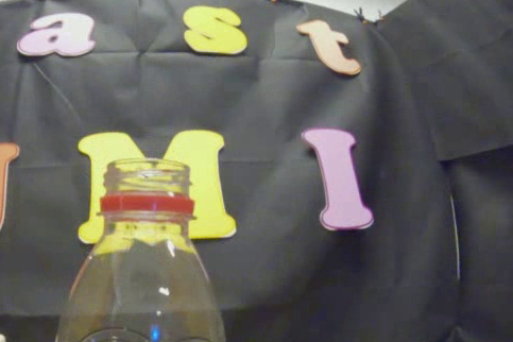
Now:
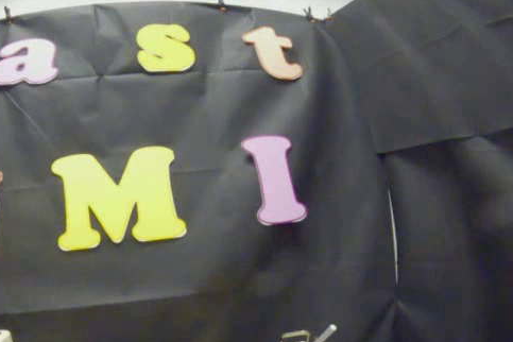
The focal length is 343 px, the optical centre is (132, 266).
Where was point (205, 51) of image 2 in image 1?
[257, 37]
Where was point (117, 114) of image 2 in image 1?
[159, 93]
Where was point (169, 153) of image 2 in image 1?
[218, 138]
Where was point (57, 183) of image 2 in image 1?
[84, 163]
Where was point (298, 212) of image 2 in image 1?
[365, 218]
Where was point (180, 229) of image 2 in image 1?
[227, 228]
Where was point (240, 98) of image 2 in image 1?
[297, 88]
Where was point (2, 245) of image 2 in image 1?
[10, 231]
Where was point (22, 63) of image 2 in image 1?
[55, 35]
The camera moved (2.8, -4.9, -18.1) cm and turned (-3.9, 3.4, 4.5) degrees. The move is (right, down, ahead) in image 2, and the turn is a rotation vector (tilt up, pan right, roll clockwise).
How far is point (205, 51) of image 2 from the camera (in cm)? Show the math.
Same point in image 1: (257, 37)
Lens distortion: too large to triangulate
Depth: about 88.9 cm
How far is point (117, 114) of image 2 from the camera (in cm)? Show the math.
Same point in image 1: (159, 93)
Lens distortion: too large to triangulate
Depth: about 89.6 cm
